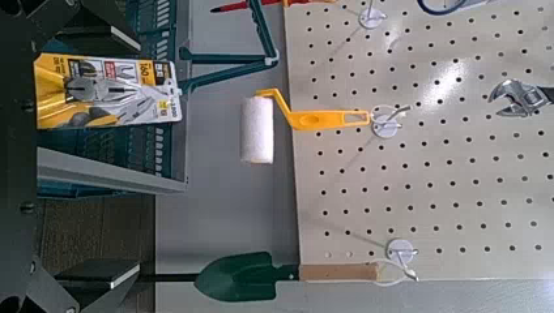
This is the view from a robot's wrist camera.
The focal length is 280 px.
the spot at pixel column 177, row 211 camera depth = 49.1 centimetres.
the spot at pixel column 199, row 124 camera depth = 50.4 centimetres.
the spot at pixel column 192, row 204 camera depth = 48.7 centimetres.
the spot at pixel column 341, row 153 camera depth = 41.1 centimetres.
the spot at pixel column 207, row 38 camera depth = 52.8 centimetres.
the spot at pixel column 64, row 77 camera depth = 26.9 centimetres.
